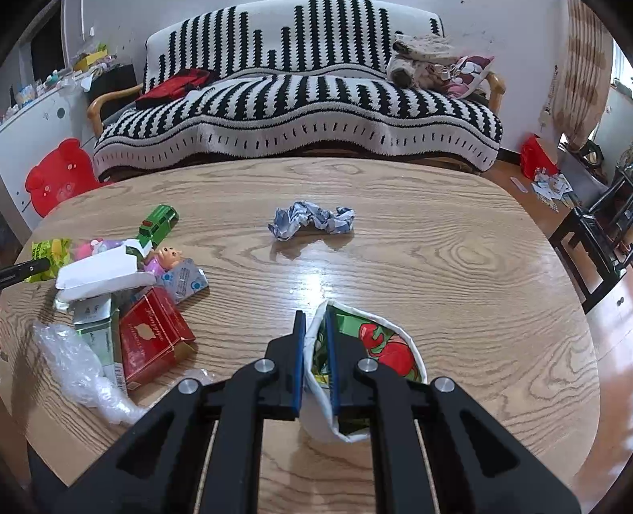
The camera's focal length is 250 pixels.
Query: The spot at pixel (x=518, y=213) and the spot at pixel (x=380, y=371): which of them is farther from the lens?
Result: the spot at pixel (x=518, y=213)
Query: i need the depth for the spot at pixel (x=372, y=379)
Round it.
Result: 7 cm
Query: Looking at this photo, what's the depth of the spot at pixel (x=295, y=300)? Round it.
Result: 22 cm
